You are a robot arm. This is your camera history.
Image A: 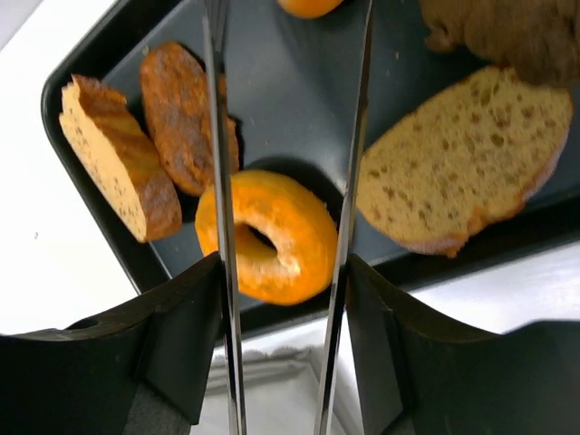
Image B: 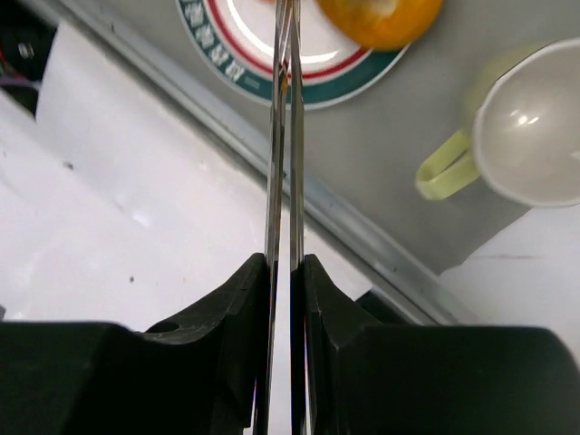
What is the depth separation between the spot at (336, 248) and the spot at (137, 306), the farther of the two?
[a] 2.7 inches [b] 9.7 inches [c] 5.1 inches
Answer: [c]
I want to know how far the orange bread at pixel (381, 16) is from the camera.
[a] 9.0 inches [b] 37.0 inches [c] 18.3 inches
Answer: [a]
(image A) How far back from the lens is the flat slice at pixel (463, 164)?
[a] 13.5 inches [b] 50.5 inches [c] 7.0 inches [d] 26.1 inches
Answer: [c]
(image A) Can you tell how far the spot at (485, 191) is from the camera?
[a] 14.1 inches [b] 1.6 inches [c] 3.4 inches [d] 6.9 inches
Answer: [d]
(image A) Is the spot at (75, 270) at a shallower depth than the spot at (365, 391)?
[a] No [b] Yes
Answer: [a]
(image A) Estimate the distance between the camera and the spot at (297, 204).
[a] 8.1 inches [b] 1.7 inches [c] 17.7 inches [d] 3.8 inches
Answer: [a]
